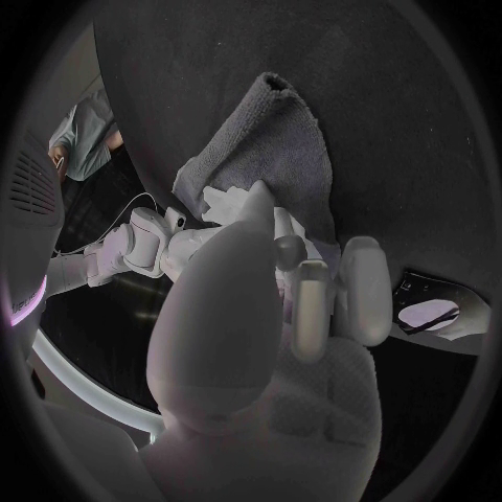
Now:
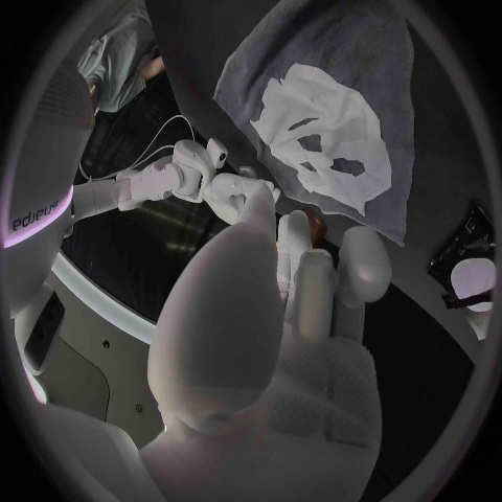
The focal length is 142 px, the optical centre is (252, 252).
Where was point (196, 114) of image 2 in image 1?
[158, 196]
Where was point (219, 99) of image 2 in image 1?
[176, 194]
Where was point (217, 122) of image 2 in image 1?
[177, 207]
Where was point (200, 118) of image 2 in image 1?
[162, 200]
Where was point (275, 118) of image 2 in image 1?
[224, 220]
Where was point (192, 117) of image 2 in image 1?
[156, 197]
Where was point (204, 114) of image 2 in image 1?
[166, 198]
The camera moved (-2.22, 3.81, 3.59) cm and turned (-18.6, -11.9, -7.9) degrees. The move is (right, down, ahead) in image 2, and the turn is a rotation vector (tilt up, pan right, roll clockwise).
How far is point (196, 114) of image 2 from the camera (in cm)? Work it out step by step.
Match in image 1: (158, 196)
Lens distortion: too large to triangulate
Depth ≈ 37.7 cm
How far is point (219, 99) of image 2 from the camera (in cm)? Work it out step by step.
Match in image 1: (176, 194)
Lens distortion: too large to triangulate
Depth ≈ 21.8 cm
